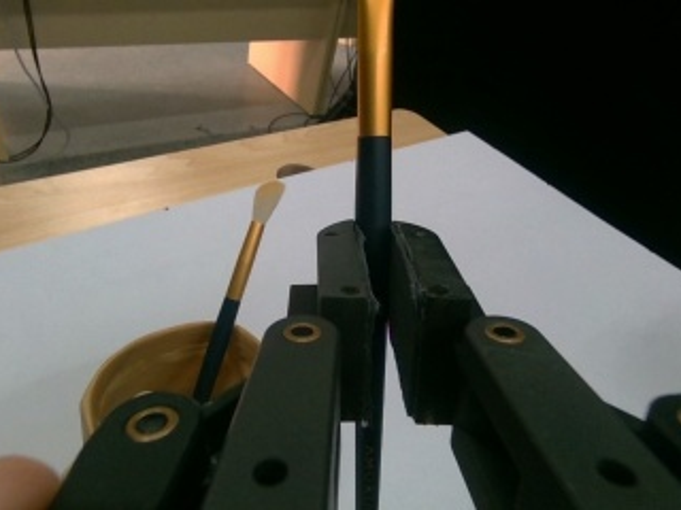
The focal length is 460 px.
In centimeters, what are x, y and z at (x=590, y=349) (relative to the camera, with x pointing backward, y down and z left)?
(-35.7, 7.2, -19.1)

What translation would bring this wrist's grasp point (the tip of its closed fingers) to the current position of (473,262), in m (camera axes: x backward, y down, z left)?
(-0.288, -0.001, -0.108)

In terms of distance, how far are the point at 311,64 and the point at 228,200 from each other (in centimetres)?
162.9

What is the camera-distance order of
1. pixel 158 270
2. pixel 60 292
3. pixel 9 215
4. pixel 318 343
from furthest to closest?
pixel 9 215, pixel 158 270, pixel 60 292, pixel 318 343

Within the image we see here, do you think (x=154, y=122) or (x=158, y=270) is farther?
(x=154, y=122)

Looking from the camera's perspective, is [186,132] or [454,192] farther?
[186,132]

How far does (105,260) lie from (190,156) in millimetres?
178

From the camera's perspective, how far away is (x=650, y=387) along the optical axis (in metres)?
0.341

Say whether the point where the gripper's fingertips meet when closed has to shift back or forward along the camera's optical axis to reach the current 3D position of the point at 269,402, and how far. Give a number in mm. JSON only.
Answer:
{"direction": "back", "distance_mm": 55}

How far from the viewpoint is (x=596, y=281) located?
1.371 ft

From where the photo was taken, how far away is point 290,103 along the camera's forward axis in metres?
2.013

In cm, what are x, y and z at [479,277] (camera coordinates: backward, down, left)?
(-39.0, 1.9, -11.6)

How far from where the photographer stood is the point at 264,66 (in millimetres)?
2132

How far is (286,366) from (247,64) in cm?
237.5

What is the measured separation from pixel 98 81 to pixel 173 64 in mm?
356

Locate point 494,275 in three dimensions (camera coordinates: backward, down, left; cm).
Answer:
(-39.5, 1.7, -13.1)

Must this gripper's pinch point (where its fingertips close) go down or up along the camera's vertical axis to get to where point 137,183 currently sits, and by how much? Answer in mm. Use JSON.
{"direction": "up", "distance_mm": 72}

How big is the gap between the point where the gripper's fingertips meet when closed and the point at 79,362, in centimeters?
21.8

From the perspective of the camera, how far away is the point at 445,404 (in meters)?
0.083

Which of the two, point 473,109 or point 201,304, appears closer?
point 201,304

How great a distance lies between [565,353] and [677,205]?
80.6cm

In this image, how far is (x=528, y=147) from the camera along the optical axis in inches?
46.29

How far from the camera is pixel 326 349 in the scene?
2.77 inches

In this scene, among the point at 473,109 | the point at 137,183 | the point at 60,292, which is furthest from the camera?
the point at 473,109

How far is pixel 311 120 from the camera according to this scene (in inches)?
76.03

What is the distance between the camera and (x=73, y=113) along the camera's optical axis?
1.628 m

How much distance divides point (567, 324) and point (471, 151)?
0.251m
